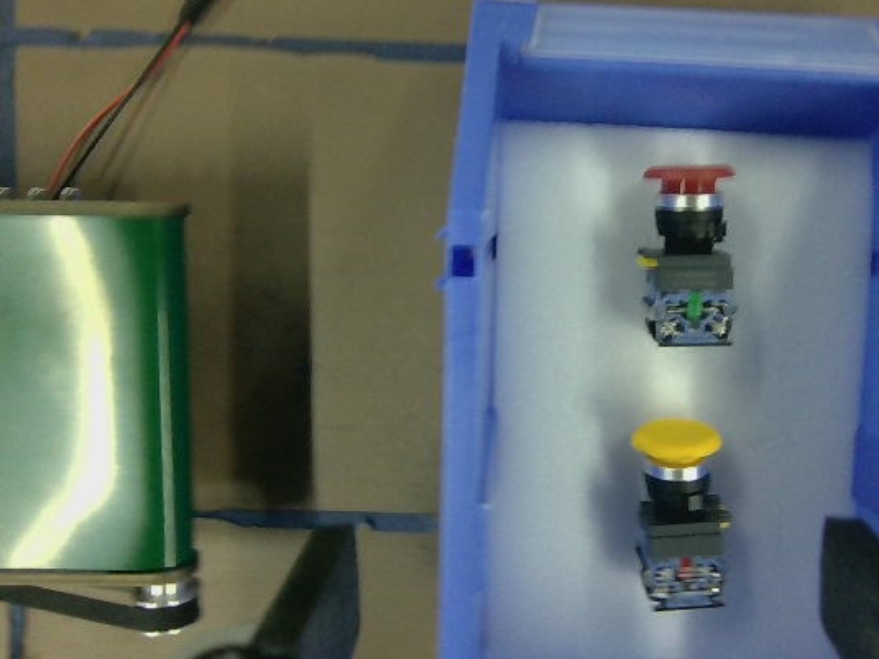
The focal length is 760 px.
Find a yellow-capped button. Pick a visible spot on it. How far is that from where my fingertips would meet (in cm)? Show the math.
Where the fingertips would meet: at (585, 539), depth ~ 16.0 cm
Yellow-capped button: at (669, 441), depth ~ 34.9 cm
Forward = object depth - fingertip depth = 34.9 - 16.0 = 18.9 cm
Right of the fingertips ~ 5.2 cm
Down from the fingertips ~ 2.3 cm
Straight-line distance = sqrt(forward**2 + right**2 + down**2) = sqrt(18.9**2 + 5.2**2 + 2.3**2) = 19.7 cm
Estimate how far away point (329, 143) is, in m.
0.382
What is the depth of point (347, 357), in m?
0.390
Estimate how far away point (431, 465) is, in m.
0.394
